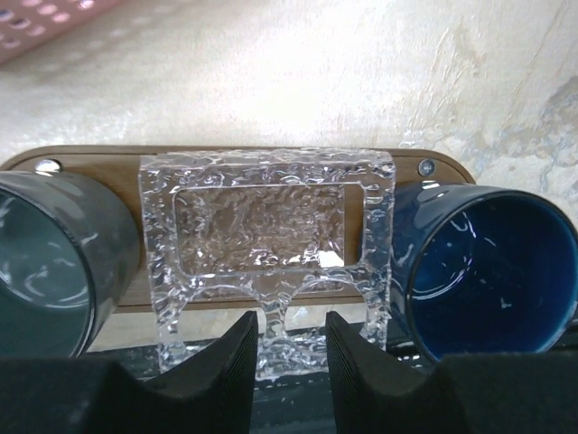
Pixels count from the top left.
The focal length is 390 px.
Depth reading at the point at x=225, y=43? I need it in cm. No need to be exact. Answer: The z-distance from the camera to the point at x=225, y=43 is 24 centimeters.
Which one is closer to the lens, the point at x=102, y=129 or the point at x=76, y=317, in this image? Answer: Between the point at x=102, y=129 and the point at x=76, y=317, the lens is nearest to the point at x=76, y=317.
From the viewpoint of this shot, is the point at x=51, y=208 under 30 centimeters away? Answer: yep
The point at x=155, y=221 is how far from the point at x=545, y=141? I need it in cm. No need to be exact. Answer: A string stretched from the point at x=545, y=141 to the point at x=155, y=221 would measure 28 centimeters.
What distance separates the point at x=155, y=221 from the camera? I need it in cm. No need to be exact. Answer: Measured from the camera, the point at x=155, y=221 is 15 centimeters away.
